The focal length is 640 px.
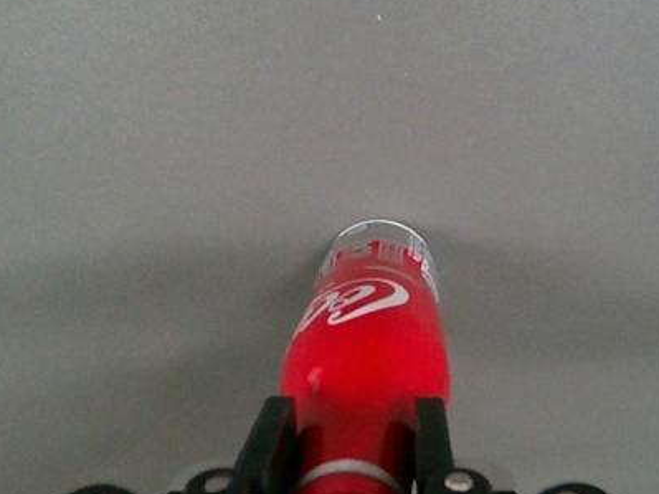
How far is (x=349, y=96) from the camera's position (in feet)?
0.903

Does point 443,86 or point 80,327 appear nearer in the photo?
point 443,86

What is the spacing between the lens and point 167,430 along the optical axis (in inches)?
12.94

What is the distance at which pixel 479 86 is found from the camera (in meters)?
0.269

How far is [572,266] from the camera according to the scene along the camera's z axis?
28.8 cm

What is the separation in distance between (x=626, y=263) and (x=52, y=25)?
277mm

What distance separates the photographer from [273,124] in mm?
281

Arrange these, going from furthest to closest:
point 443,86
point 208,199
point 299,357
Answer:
point 208,199 → point 443,86 → point 299,357

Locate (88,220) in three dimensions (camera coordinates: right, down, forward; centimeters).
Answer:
(-11.0, -1.2, 30.1)

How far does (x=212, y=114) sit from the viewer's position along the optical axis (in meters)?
0.282

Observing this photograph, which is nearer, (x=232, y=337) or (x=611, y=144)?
(x=611, y=144)

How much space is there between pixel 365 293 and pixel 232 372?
0.151m

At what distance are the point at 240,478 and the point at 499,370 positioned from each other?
21.5 cm

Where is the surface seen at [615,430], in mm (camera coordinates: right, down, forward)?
(142, 92, 310)

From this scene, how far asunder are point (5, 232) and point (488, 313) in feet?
0.745

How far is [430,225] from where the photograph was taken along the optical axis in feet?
0.944

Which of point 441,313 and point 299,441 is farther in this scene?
point 441,313

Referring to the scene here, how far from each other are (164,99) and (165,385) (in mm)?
138

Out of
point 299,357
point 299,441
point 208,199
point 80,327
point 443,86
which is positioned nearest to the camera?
point 299,441

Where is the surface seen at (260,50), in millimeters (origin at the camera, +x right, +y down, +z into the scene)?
(-30, -85, 273)

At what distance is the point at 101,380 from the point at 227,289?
3.14 inches

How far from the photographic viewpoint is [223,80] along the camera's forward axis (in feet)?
0.911

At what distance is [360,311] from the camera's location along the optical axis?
0.175 metres
